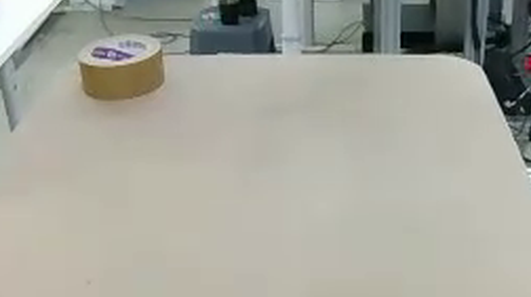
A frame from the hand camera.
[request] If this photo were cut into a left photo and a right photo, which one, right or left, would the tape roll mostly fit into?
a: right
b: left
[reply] b
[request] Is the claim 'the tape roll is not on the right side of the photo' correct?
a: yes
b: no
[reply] a
